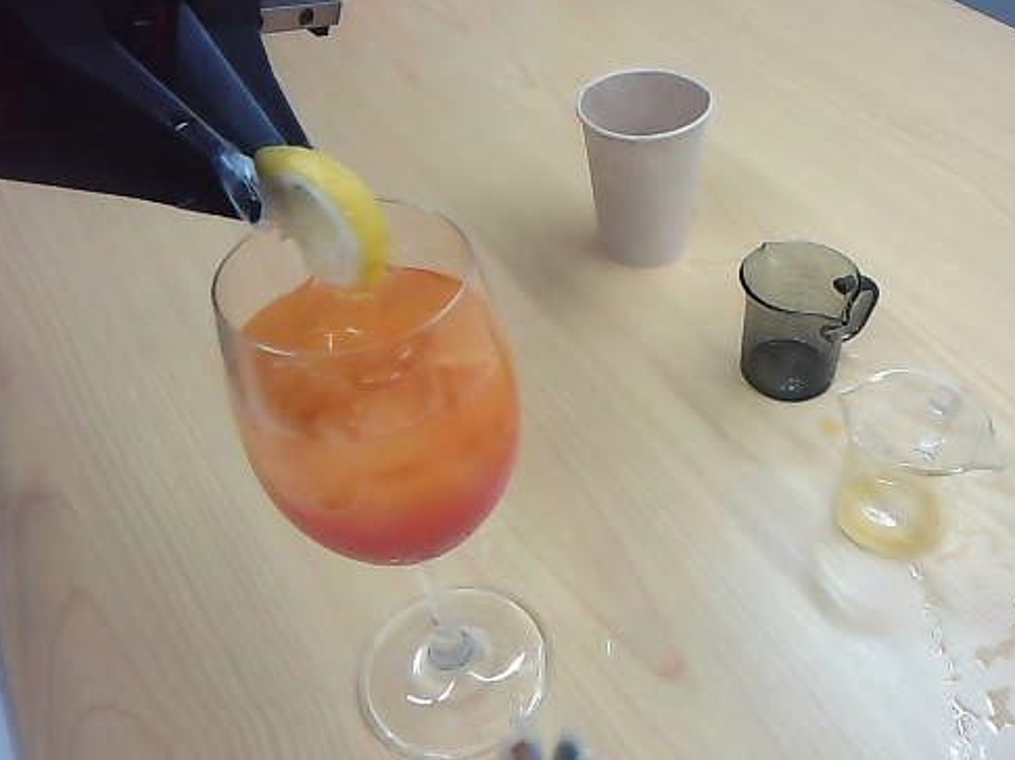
<question>Does the lemon slice measure less than 0.06m from side to side? True or false?</question>
<answer>true</answer>
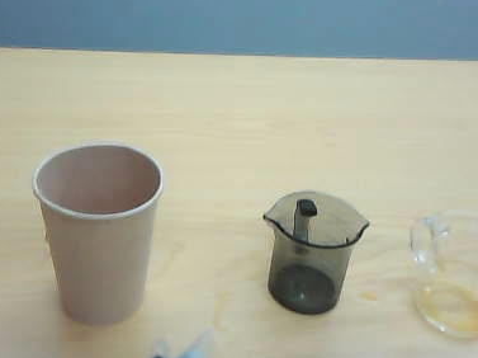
<question>Does the paper cup measure less than 0.1m from side to side? True or false?</question>
<answer>true</answer>
